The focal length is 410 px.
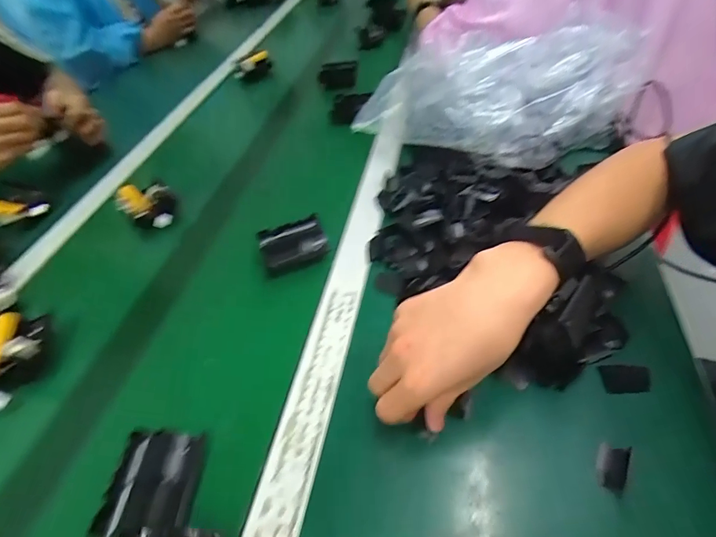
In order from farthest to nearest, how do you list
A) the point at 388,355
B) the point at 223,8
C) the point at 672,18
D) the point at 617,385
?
the point at 223,8, the point at 672,18, the point at 617,385, the point at 388,355

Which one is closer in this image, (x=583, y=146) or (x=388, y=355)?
(x=388, y=355)

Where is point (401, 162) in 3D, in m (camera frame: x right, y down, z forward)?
(0.062, -0.151, 0.579)

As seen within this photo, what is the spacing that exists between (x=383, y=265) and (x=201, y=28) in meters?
1.26

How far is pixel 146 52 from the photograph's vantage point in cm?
117.7

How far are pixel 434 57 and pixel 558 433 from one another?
0.52 meters

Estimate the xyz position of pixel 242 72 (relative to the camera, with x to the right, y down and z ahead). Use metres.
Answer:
(-0.253, -0.430, 0.889)

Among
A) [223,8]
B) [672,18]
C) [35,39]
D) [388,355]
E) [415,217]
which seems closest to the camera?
[388,355]

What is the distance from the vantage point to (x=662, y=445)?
12.21 inches

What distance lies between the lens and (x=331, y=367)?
1.251 ft

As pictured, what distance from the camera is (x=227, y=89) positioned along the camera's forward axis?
3.113ft

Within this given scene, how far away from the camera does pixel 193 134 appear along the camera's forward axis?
1148 mm

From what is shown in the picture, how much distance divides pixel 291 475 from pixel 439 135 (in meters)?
0.40

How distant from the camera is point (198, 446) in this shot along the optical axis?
0.34 m

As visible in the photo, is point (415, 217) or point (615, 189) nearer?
point (615, 189)

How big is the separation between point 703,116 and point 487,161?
513 millimetres

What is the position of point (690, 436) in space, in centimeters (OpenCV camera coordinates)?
(25.1, 12.7, 30.7)

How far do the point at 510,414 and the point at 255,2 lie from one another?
4.566ft

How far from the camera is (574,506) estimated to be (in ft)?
1.00

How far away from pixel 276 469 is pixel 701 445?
1.059 feet

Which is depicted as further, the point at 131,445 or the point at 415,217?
the point at 415,217

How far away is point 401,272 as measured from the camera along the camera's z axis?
43.2cm

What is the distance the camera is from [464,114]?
49.2 centimetres
